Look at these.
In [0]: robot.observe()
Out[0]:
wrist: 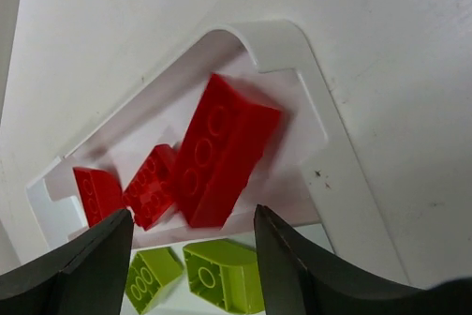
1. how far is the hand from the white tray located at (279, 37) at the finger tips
2.9 in, roughly.
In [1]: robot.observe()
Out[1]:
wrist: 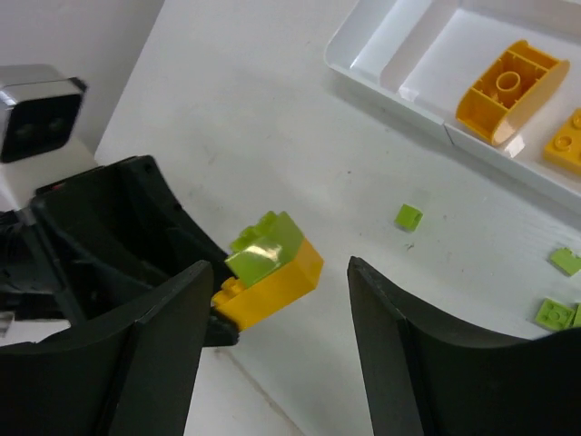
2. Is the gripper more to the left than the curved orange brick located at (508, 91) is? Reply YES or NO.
YES.
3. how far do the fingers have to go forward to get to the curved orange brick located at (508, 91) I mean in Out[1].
About 4.8 in, forward only.
